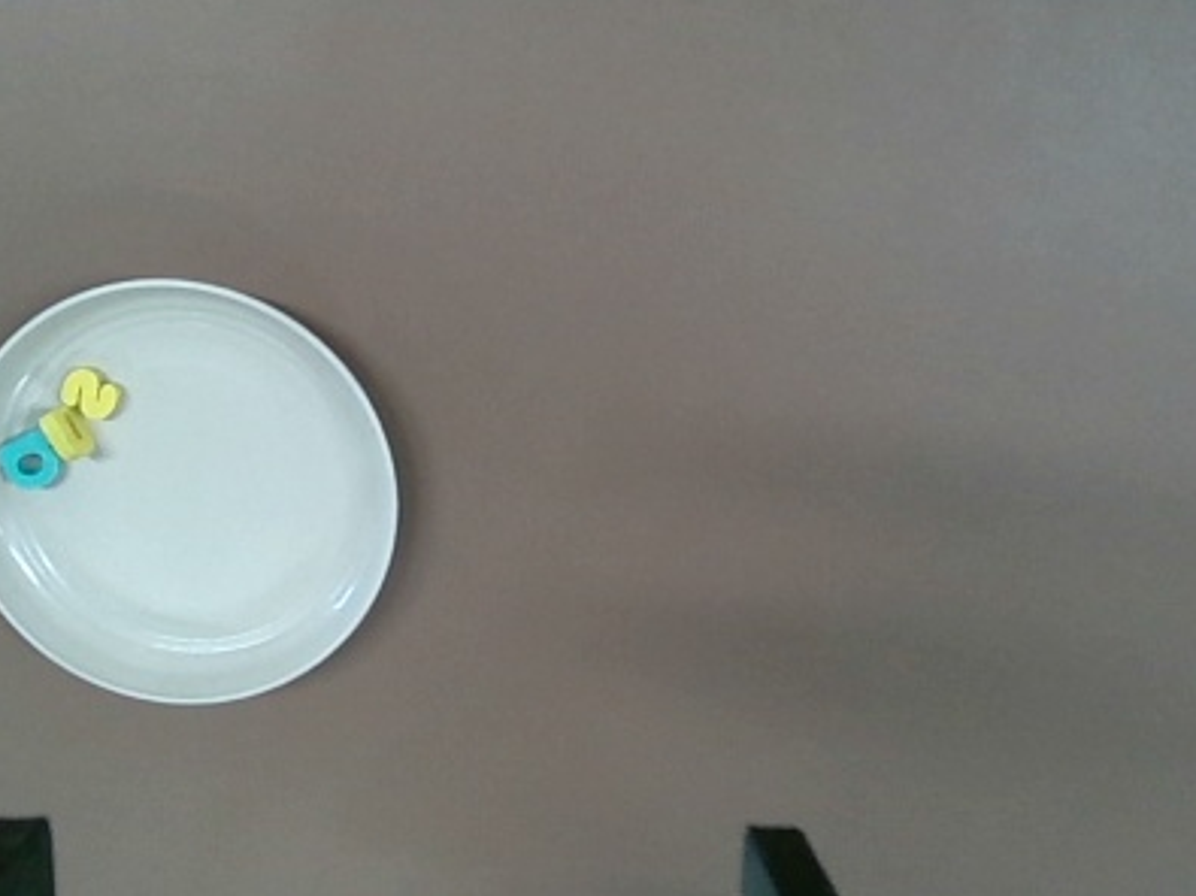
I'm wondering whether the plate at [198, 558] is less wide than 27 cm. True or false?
true
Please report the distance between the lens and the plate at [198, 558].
approximately 55.2 cm
